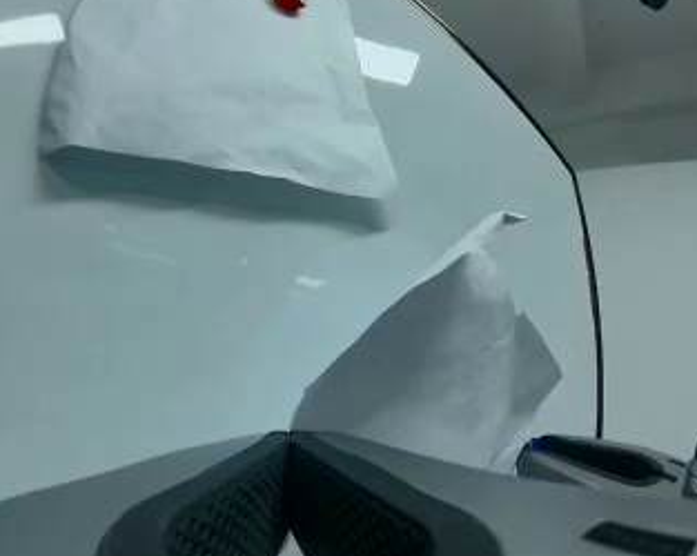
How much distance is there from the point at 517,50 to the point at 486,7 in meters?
0.34

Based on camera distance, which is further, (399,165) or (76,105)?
(399,165)

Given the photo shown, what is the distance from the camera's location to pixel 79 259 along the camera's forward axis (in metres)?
0.11

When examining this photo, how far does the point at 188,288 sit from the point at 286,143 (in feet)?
0.32

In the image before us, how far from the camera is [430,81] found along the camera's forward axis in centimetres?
32.4

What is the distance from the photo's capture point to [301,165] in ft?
0.59

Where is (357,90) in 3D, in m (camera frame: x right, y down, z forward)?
(0.011, -0.144, 0.239)

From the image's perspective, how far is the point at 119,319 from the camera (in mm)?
115

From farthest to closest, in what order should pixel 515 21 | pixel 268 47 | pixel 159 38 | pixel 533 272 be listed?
pixel 515 21 → pixel 533 272 → pixel 268 47 → pixel 159 38

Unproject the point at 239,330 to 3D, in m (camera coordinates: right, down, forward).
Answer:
(-0.049, 0.024, 0.146)

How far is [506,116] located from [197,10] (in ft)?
1.39

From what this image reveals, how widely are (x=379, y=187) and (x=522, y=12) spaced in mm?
1973

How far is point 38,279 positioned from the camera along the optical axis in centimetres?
9.7

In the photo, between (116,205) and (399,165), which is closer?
(116,205)

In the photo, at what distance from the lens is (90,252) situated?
112mm

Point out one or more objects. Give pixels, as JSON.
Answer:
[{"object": "held sheet", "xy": [450, 356]}]

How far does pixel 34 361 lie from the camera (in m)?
0.09

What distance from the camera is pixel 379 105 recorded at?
25.5 cm
